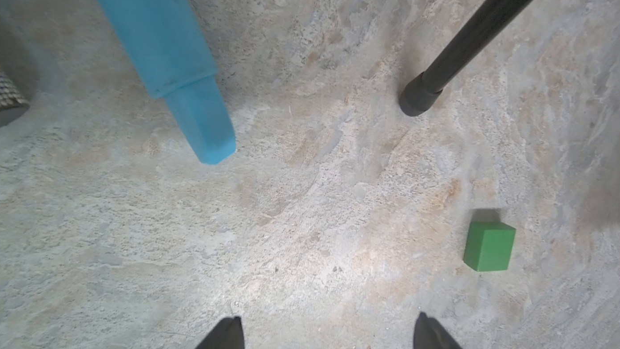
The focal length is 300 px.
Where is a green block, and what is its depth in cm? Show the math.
Pixel: (488, 239)
Opposite edges: (485, 270), (493, 222)
Span in pixels = sqrt((493 - 485)^2 + (270 - 222)^2) = 49 px
True span ≈ 3.3 cm
Depth = focal length * true span / span in pixels = 300 * 3.3 / 49 = 20.2 cm
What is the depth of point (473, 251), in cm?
21.5
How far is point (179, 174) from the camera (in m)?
0.156
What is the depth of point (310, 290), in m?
0.191
